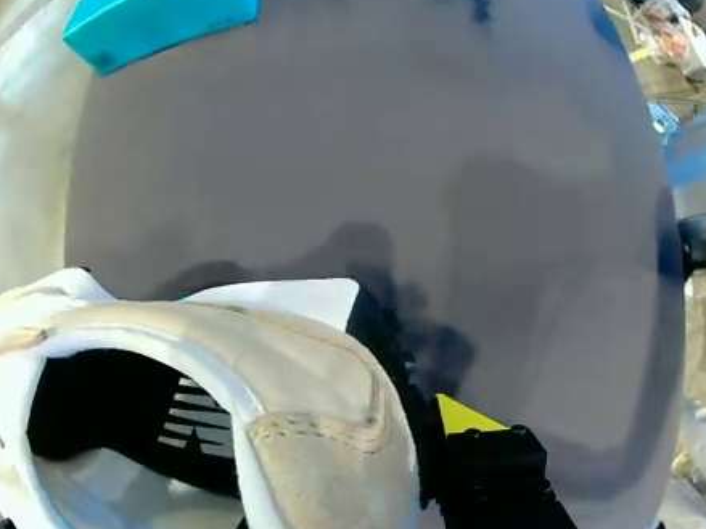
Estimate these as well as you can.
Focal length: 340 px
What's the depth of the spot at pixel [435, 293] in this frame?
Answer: approximately 0.369m
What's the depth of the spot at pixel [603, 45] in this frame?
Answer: approximately 0.378m
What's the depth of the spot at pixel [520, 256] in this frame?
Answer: approximately 0.367m
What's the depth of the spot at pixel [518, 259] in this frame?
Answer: approximately 0.367m
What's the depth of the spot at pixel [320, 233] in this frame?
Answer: approximately 0.378m
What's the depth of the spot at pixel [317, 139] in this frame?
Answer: approximately 0.385m
